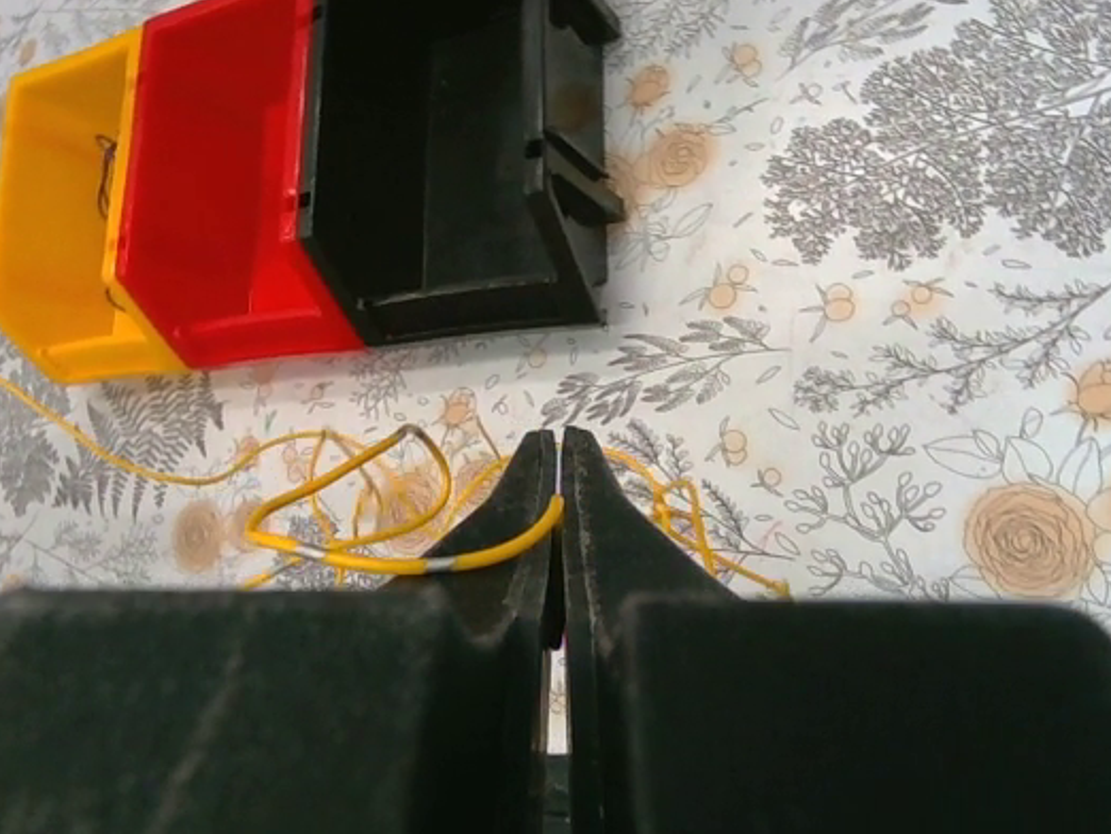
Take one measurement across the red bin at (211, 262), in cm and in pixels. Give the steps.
True span ≈ 18.0 cm
Opposite edges: (200, 1), (245, 360)
Span in the image = √((245 - 200)² + (360 - 1)²) = 362 px
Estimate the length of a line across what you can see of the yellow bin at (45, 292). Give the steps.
True span ≈ 18.2 cm
Opposite edges: (46, 65), (87, 382)
Span in the image = √((87 - 46)² + (382 - 65)²) = 320 px
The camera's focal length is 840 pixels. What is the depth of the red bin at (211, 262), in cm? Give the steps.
Depth = focal length × true span / span in the image = 840 × 18.0 / 362 = 41.8 cm
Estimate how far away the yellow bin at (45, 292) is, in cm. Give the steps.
Depth = focal length × true span / span in the image = 840 × 18.2 / 320 = 47.8 cm
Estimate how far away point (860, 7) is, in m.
0.339
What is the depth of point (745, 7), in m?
0.363
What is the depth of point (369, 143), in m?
0.389
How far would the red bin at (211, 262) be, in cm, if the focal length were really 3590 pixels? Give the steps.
Depth = focal length × true span / span in the image = 3590 × 18.0 / 362 = 178.5 cm
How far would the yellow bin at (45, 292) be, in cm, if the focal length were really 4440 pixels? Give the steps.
Depth = focal length × true span / span in the image = 4440 × 18.2 / 320 = 252.5 cm
